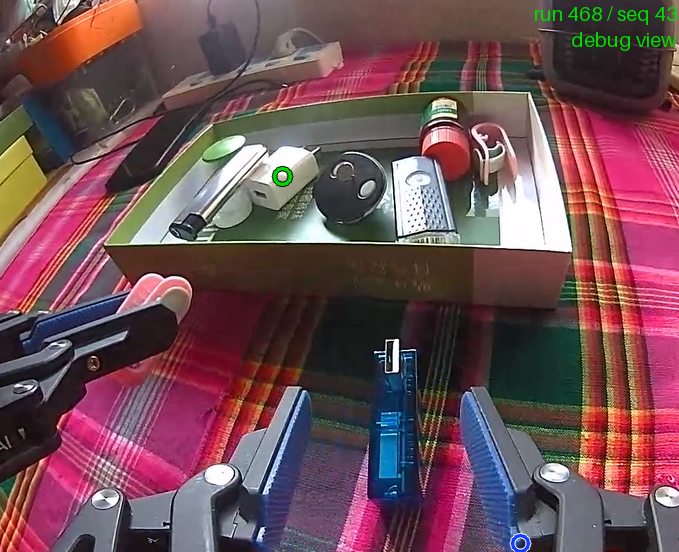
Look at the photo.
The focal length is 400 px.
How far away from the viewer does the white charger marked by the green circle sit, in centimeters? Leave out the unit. 23.5
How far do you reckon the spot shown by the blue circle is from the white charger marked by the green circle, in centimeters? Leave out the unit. 22.0
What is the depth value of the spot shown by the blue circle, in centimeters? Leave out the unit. 5.6
